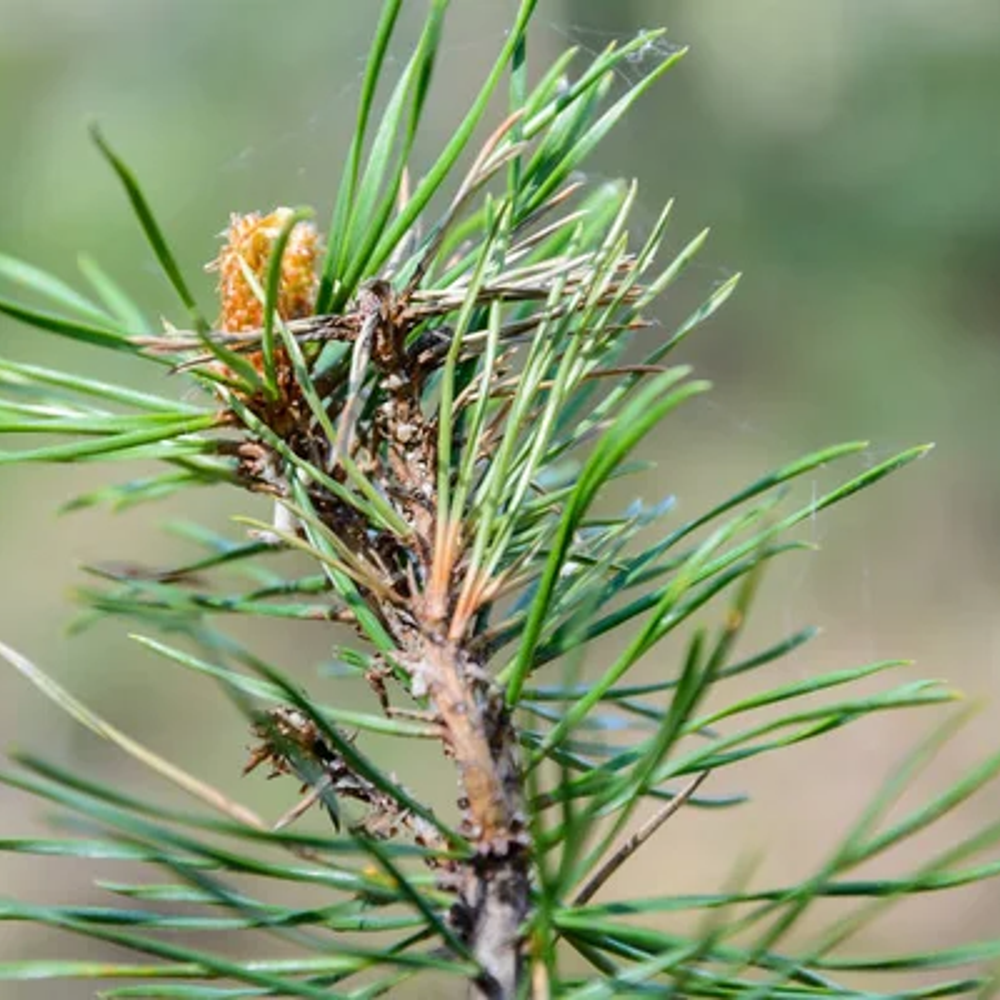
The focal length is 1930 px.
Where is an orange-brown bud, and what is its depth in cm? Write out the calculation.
Position in the image: (256, 258)
Edges: (231, 331), (288, 211)
Span in pixels = √((288 - 231)² + (331 - 211)²) = 133 px
True span ≈ 1.4 cm
Distance = focal length · true span / span in pixels = 1930 · 1.4 / 133 = 20.3 cm
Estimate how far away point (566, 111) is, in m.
0.20
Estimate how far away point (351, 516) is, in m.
0.20
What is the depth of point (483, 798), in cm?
17.4
